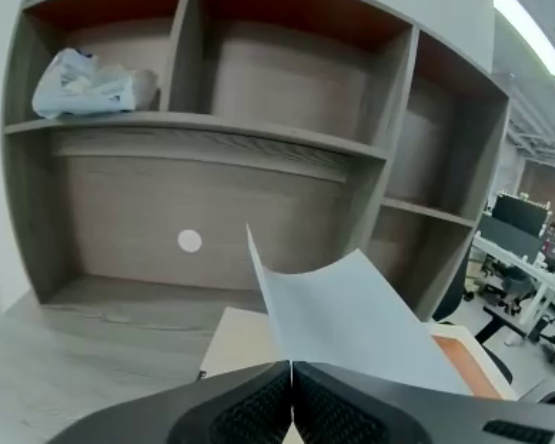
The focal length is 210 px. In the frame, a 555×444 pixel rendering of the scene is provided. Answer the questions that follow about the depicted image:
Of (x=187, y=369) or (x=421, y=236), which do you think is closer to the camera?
(x=187, y=369)

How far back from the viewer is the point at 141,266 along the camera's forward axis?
1.438 ft

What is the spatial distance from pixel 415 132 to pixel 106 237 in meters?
0.70

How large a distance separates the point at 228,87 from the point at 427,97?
0.40 m

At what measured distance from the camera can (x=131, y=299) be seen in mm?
383

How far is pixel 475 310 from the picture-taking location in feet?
5.73

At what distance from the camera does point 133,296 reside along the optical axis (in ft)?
1.29

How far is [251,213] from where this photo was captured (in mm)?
435

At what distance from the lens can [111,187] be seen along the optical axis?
381 millimetres

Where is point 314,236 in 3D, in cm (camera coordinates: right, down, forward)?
(8.1, 3.0, 46.4)

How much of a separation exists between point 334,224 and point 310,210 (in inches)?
2.47

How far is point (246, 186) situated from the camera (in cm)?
41.6

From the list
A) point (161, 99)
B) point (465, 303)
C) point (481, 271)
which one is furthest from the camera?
point (481, 271)

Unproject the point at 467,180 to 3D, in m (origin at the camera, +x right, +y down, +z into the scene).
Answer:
(0.406, -0.104, 0.375)

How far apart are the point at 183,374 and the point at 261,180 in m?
0.35

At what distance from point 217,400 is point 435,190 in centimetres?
58.6

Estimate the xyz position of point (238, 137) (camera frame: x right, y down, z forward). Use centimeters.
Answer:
(-6.7, -14.7, 36.9)

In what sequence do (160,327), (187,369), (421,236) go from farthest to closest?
(421,236) > (160,327) > (187,369)

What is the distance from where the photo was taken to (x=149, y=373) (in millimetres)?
242

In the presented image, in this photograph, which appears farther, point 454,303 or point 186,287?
point 454,303

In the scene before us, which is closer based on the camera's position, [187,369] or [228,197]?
[187,369]

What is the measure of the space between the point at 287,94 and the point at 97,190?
0.41 metres

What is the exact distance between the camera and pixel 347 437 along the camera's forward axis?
0.172 feet
